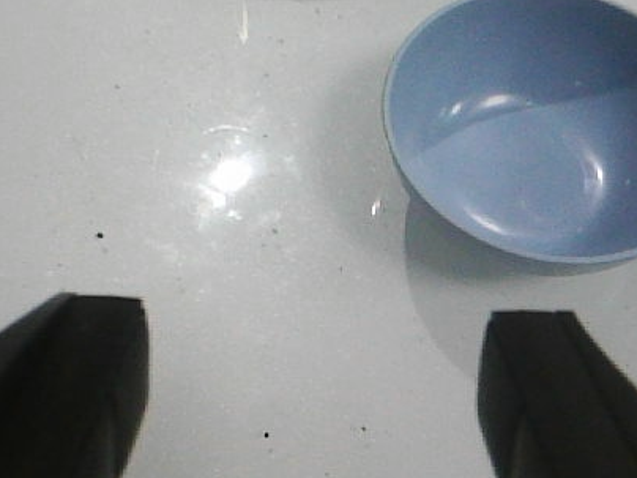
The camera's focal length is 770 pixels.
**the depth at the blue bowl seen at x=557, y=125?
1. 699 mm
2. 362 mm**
2.

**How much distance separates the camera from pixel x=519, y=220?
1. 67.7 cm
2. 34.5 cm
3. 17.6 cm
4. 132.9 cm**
2.

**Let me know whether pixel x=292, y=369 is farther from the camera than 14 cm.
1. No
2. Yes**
2.

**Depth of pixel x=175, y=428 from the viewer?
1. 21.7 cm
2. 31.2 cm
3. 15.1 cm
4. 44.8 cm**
2.

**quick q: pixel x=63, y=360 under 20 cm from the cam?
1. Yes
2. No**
1.

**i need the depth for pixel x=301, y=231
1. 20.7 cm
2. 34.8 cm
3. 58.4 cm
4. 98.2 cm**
2.

